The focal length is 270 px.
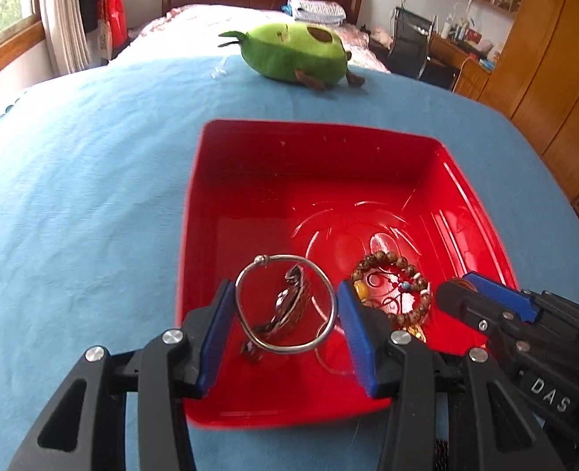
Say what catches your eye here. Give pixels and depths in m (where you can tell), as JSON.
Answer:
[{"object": "blue cloth", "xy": [65, 196], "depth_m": 0.222}, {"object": "thin silver bangle", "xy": [330, 320]}, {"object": "metal hair clip", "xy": [286, 306], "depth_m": 0.183}, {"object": "green avocado plush", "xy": [295, 54], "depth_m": 0.346}, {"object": "red box", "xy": [242, 138], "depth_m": 0.233}, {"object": "brown bead bracelet", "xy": [414, 275]}]

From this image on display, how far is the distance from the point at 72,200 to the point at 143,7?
99.88 inches

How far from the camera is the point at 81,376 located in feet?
0.170

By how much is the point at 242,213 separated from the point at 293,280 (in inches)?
3.30

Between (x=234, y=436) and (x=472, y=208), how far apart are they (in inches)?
10.77

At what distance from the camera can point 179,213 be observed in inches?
9.16

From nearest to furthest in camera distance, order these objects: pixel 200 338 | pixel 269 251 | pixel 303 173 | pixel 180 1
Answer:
pixel 200 338 < pixel 269 251 < pixel 303 173 < pixel 180 1

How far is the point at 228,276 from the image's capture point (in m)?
0.209

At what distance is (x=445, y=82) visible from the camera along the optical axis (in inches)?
65.81

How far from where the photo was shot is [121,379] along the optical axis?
0.062 m

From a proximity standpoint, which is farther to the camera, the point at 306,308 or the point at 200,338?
the point at 306,308

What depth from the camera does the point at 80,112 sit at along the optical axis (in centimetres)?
30.7

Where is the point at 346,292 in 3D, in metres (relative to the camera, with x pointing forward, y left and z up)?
(0.110, -0.024, -0.024)

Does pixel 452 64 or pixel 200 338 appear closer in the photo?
pixel 200 338

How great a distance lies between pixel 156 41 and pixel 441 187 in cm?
183.9

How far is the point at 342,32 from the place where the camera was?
1646mm

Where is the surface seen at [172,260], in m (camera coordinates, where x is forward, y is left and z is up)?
(0.207, 0.095, -0.021)

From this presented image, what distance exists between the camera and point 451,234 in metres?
0.250
